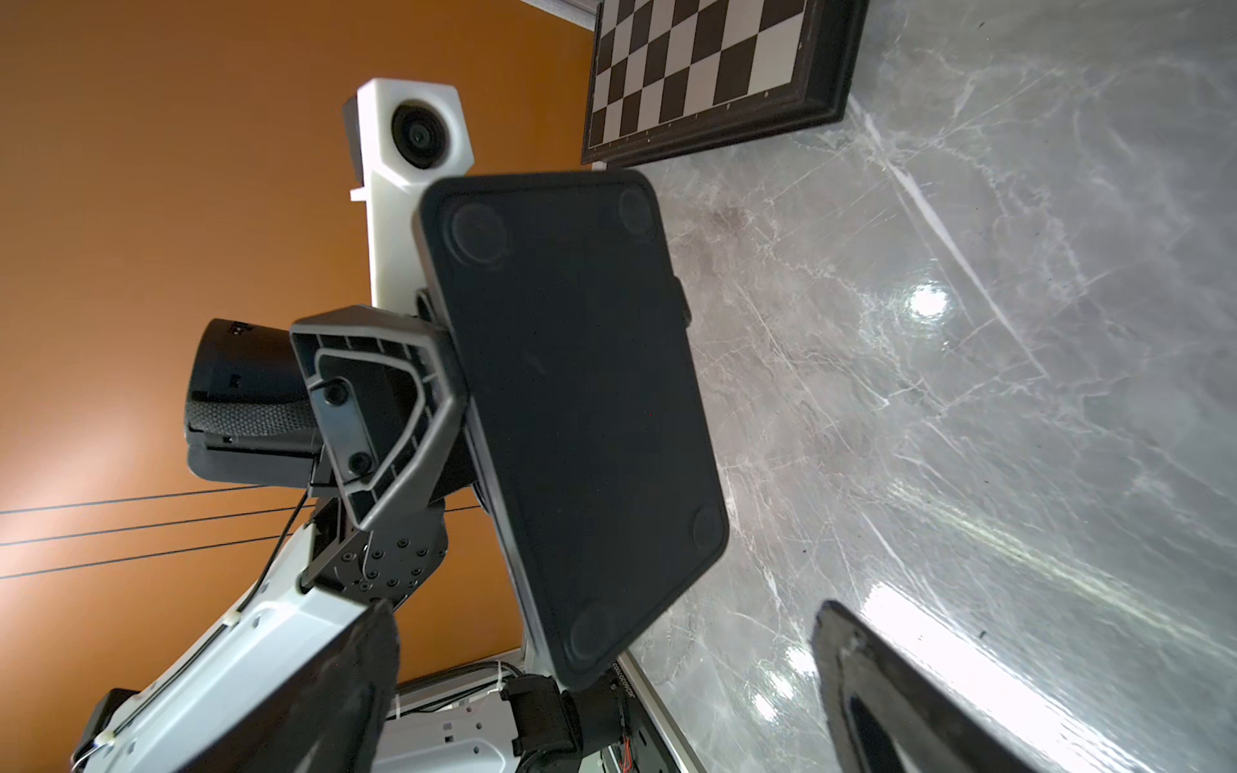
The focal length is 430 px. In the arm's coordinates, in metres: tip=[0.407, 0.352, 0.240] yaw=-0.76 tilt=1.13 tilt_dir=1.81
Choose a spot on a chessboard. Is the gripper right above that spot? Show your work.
Chessboard: pixel (710, 73)
Going straight down, the gripper lands at: (1018, 508)
Offset right in the picture ~ -0.154 m
Offset up in the picture ~ 0.278 m
Picture right, in the arm's axes = (cos(yaw), sin(yaw)) = (cos(-0.76), sin(-0.76)) = (0.725, -0.689)
Picture up, in the arm's axes = (-sin(yaw), cos(yaw)) = (0.689, 0.725)
Move = offset right * picture right + offset up * picture up = -0.154 * (0.725, -0.689) + 0.278 * (0.689, 0.725) = (0.080, 0.308) m
Goal = tip + move = (0.407, 0.352) + (0.080, 0.308) = (0.487, 0.660) m
Length of the move = sqrt(0.080**2 + 0.308**2) = 0.318 m
Lined up (within 0.02 m)? 0.318 >= 0.02, so no
